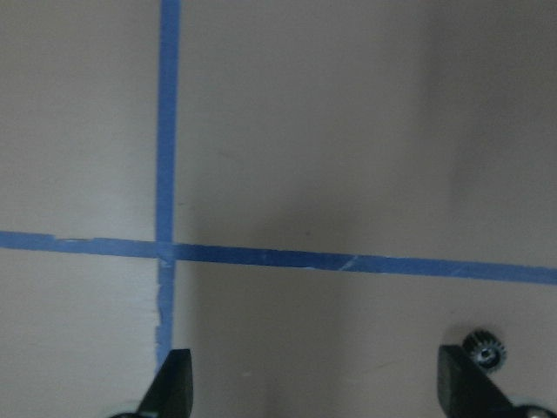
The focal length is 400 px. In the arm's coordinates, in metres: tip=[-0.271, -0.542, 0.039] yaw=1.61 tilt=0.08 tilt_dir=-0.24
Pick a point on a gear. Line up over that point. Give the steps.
Gear: at (482, 347)
Going straight down, the gripper lands at: (306, 297)
Gap right in the picture ≈ 0.095 m
Gap up in the picture ≈ -0.027 m
Picture right, in the arm's axes = (cos(yaw), sin(yaw)) = (cos(1.61), sin(1.61)) = (-0.039, 0.999)
Picture up, in the arm's axes = (-sin(yaw), cos(yaw)) = (-0.999, -0.039)
Move = gap right * picture right + gap up * picture up = 0.095 * (-0.039, 0.999) + (-0.027) * (-0.999, -0.039) = (0.023, 0.096) m
Target = tip + move = (-0.271, -0.542) + (0.023, 0.096) = (-0.248, -0.446) m
Distance to move = sqrt(0.023^2 + 0.096^2) = 0.099 m
Already lined up (within 0.02 m)? 0.099 >= 0.02, so no
